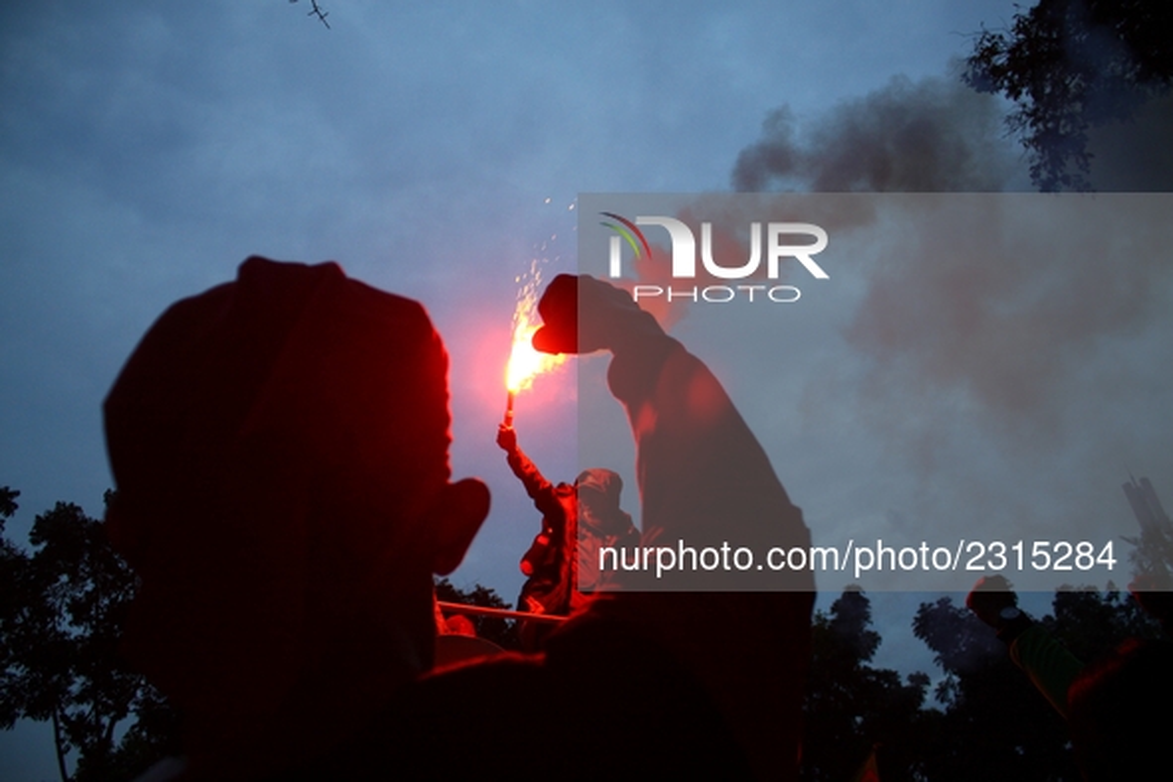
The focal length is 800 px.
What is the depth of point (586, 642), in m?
0.702
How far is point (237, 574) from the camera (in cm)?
70.8
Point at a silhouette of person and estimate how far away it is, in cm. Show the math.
Position in the image: (568, 530)
Opposite edges: (511, 427), (572, 608)
Apparent size = sqrt((572 - 511)**2 + (608 - 427)**2) = 191 px
Actual size ~ 95.0 cm
Distance from the camera = focal length * actual size / apparent size = 800 * 95.0 / 191 = 397.9 cm
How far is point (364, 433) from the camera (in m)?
0.760
